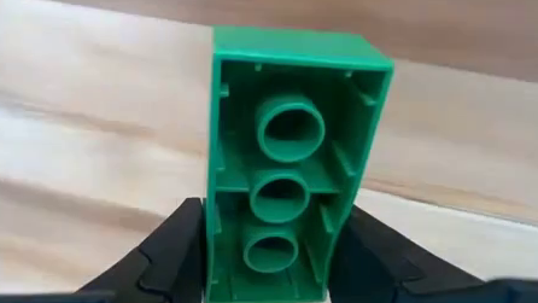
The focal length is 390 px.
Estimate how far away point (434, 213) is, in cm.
14.9
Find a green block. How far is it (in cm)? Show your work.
Position in the image: (300, 80)
Edge pixels: (209, 164), (362, 171)
Apparent span = √((362 − 209)² + (171 − 164)²) = 153 px
Actual span ≈ 3.0 cm
Distance from the camera = focal length × actual span / apparent span = 390 × 3.0 / 153 = 7.6 cm
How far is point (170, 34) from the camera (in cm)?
13.5
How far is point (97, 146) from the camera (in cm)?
16.4
